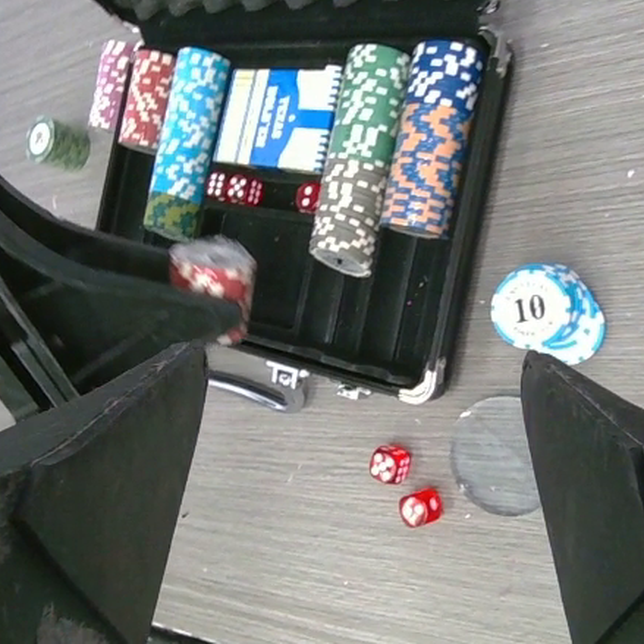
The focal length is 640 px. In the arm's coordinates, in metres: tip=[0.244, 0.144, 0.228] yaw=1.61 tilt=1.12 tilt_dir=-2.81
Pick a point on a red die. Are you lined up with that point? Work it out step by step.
Red die: at (392, 459)
Spot straight below the gripper: (578, 383)
Error right in the picture ≈ -0.102 m
Error up in the picture ≈ -0.043 m
Picture right, in the arm's axes = (cos(yaw), sin(yaw)) = (cos(1.61), sin(1.61)) = (-0.039, 0.999)
Picture up, in the arm's axes = (-sin(yaw), cos(yaw)) = (-0.999, -0.039)
Move = error right × picture right + error up × picture up = -0.102 × (-0.039, 0.999) + (-0.043) × (-0.999, -0.039) = (0.047, -0.100) m
Goal = tip + move = (0.244, 0.144) + (0.047, -0.100) = (0.291, 0.044) m
Length of the move = √(0.047² + (-0.100)²) = 0.110 m
Lined up (within 0.02 m)? 0.110 ≥ 0.02, so no
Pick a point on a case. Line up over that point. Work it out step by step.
Case: at (275, 2)
Spot straight below the gripper: (578, 383)
Error right in the picture ≈ -0.164 m
Error up in the picture ≈ 0.240 m
Picture right, in the arm's axes = (cos(yaw), sin(yaw)) = (cos(1.61), sin(1.61)) = (-0.039, 0.999)
Picture up, in the arm's axes = (-sin(yaw), cos(yaw)) = (-0.999, -0.039)
Move = error right × picture right + error up × picture up = -0.164 × (-0.039, 0.999) + 0.240 × (-0.999, -0.039) = (-0.233, -0.173) m
Goal = tip + move = (0.244, 0.144) + (-0.233, -0.173) = (0.011, -0.029) m
Length of the move = √((-0.233)² + (-0.173)²) = 0.290 m
Lined up before moving (within 0.02 m)? 0.290 ≥ 0.02, so no
